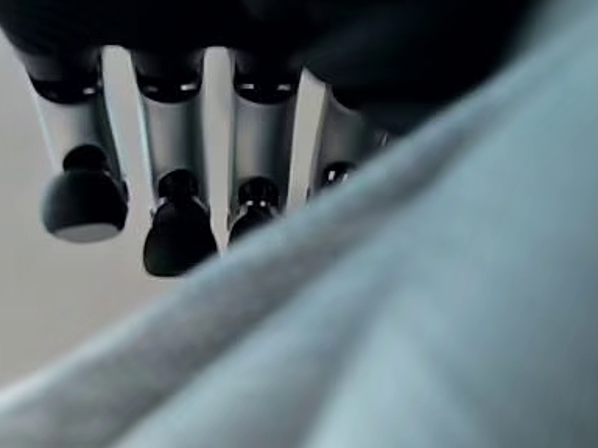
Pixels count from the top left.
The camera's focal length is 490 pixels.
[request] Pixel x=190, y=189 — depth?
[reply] Around 13.9 cm.
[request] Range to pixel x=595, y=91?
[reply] It's about 7.3 cm away.
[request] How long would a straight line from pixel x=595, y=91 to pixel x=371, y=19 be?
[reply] That's roughly 3.1 cm.
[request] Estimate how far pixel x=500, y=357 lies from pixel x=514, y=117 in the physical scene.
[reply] I'd say 3.4 cm.
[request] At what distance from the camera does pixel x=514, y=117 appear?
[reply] Close to 7.5 cm.
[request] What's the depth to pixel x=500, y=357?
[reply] Pixel x=500, y=357 sits about 6.4 cm away.
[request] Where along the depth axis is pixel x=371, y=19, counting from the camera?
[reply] Depth: 7.5 cm.
